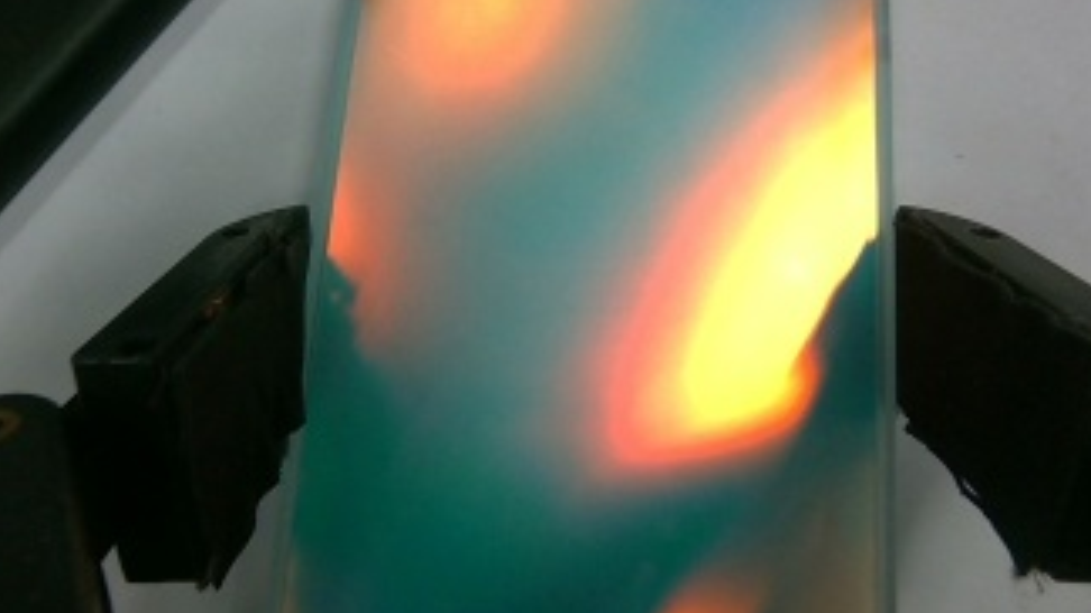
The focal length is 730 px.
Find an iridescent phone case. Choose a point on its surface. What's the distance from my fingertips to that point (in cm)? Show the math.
Where the fingertips would meet: pixel (591, 275), depth ≈ 11.4 cm
Iridescent phone case: pixel (594, 459), depth ≈ 8.7 cm
Forward = object depth − fingertip depth = 8.7 − 11.4 = -2.7 cm
Right of the fingertips ≈ -0.2 cm
Down from the fingertips ≈ 2.0 cm
Distance = √(forward² + right² + down²) = √((-2.7)² + (-0.2)² + 2.0²) = 3.4 cm
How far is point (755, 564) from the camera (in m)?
0.084
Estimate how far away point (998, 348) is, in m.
0.071
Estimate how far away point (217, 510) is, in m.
0.068
